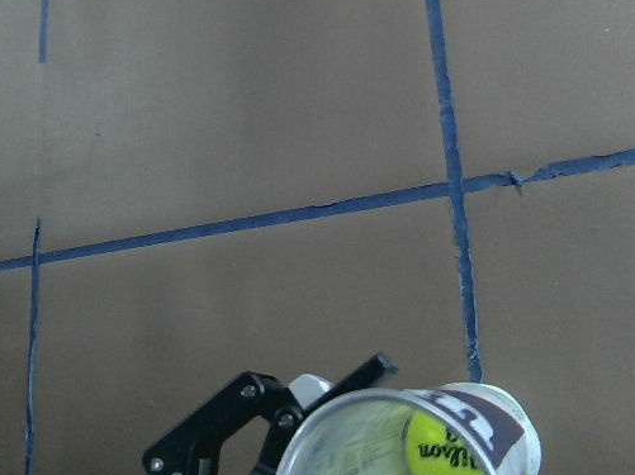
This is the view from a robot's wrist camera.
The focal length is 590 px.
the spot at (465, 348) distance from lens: 15 in
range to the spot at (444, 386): 15 in
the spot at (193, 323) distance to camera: 19 in
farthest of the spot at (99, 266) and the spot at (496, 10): the spot at (99, 266)
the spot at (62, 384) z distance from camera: 20 in
